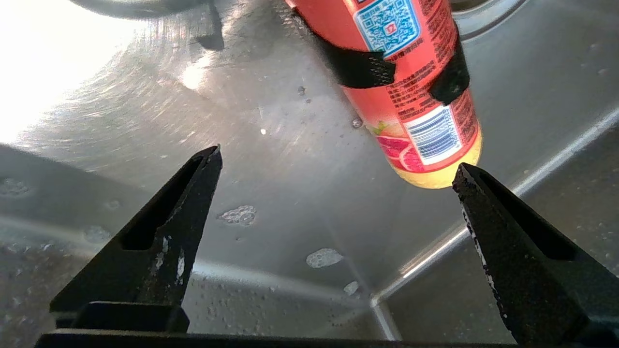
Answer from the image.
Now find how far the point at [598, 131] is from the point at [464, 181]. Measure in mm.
about 257 mm
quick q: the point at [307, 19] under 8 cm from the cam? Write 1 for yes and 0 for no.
0
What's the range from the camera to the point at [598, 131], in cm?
about 27.1 cm
